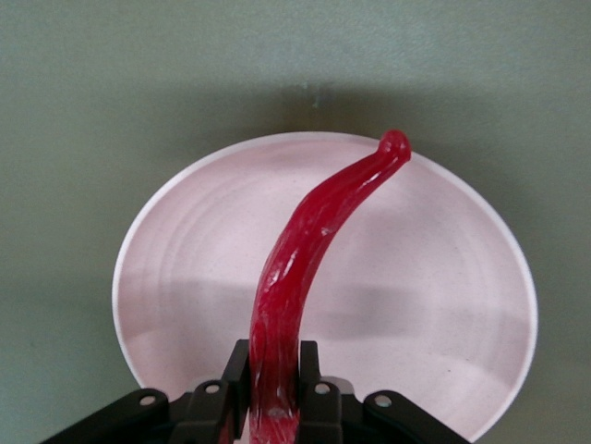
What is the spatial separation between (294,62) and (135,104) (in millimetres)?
77

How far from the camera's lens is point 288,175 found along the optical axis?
0.536ft

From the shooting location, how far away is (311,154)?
0.157 m

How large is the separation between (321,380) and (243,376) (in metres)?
0.030

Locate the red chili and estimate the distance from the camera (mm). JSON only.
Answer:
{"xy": [308, 240], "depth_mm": 125}

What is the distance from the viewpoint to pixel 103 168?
18.1 centimetres

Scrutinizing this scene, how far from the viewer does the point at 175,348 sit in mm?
201

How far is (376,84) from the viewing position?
155 mm

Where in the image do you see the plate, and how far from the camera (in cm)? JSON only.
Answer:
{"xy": [186, 277], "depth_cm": 18.9}

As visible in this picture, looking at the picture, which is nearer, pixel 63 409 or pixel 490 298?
pixel 490 298

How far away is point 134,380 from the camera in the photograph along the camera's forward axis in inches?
9.28

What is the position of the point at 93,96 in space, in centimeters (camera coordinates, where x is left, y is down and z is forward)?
(9.7, -6.1, 16.8)

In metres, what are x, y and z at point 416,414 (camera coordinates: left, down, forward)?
(-0.034, 0.054, 0.102)

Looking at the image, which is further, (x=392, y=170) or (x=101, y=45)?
(x=101, y=45)

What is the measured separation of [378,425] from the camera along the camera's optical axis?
10.3cm

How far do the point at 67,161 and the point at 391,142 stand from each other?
0.527 ft

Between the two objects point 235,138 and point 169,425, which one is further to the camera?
point 235,138

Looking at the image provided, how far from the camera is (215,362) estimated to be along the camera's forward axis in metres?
0.209

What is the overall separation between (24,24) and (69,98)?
3.3 centimetres
